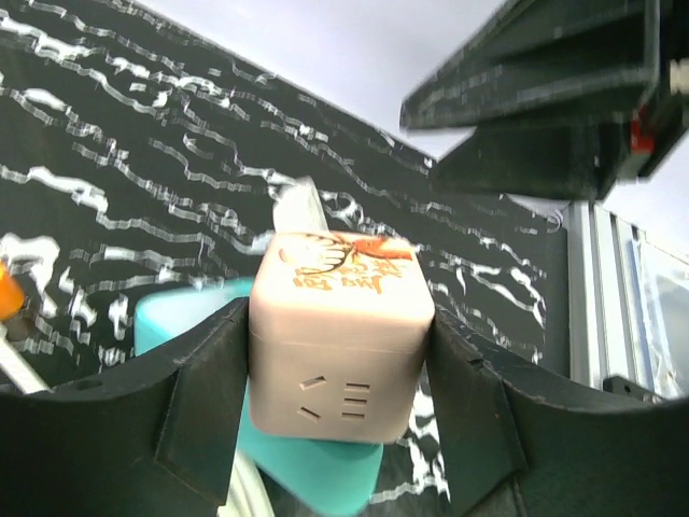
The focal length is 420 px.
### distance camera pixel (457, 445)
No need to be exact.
The camera is 11 cm from pixel (457, 445).

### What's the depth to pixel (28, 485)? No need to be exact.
Around 5 cm.

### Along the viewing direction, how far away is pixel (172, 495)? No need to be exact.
I'd say 8 cm.

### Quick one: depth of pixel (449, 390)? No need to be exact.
That's 12 cm.

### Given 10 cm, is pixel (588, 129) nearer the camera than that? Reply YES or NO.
NO

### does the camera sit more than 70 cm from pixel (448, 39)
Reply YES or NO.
NO

